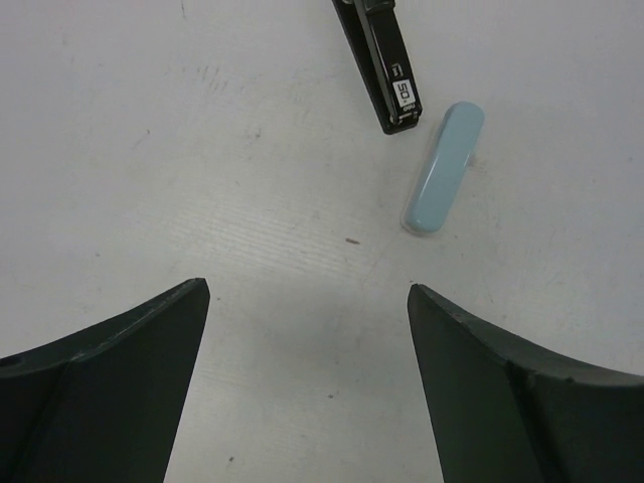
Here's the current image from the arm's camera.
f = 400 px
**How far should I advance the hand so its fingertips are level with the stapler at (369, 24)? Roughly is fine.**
Approx. 24 centimeters.

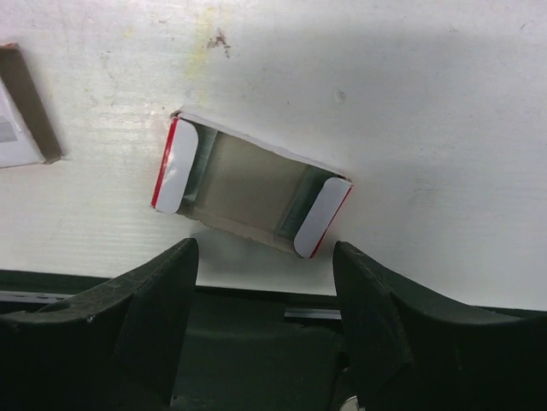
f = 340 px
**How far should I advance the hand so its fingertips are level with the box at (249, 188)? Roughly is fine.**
Approx. 1 centimeter.

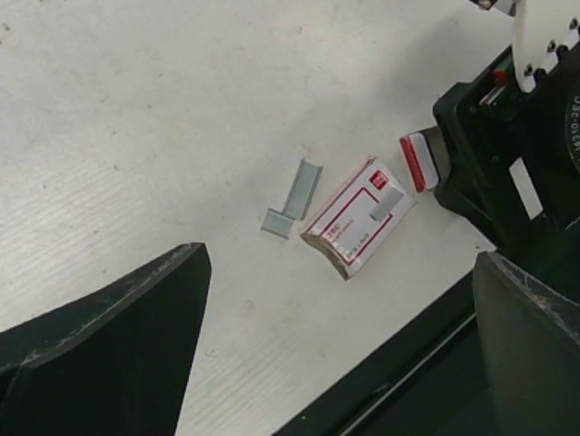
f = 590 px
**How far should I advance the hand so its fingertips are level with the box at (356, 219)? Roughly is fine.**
Approx. 13 centimeters.

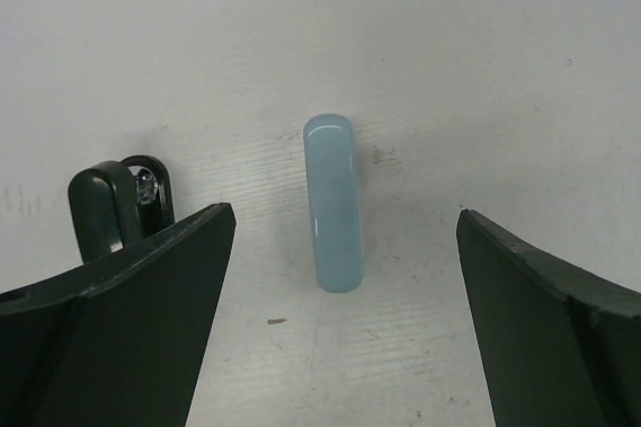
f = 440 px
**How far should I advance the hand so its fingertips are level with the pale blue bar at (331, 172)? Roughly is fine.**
Approx. 7 centimeters.

